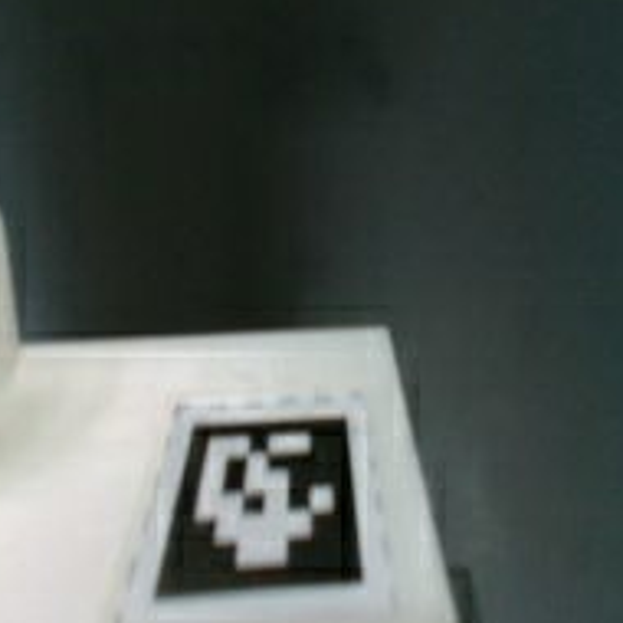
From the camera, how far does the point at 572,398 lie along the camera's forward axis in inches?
5.73

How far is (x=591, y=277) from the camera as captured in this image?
0.455 feet

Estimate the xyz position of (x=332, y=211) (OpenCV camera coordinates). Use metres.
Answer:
(0.005, -0.014, 0.132)

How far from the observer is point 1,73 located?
0.123 meters

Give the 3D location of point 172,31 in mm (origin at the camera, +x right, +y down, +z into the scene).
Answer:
(-33, -37, 122)

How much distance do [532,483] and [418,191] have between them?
0.062 m

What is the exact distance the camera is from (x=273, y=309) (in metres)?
0.137

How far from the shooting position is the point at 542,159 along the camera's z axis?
0.132 meters

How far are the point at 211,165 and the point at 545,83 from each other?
84 mm

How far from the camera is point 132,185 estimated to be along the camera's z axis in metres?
0.129

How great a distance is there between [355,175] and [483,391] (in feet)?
0.167

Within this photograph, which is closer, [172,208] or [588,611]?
[172,208]

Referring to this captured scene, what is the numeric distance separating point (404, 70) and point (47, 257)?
0.092 meters

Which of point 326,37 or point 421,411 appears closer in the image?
point 326,37

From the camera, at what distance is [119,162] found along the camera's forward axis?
0.419 feet

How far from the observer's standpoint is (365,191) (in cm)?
13.2

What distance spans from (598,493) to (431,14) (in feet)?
0.309

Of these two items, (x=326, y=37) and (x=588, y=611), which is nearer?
(x=326, y=37)

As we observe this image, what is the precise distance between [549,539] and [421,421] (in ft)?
0.153

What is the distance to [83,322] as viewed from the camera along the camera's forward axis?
135 mm

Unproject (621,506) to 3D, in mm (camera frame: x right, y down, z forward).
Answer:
(92, 33, 153)
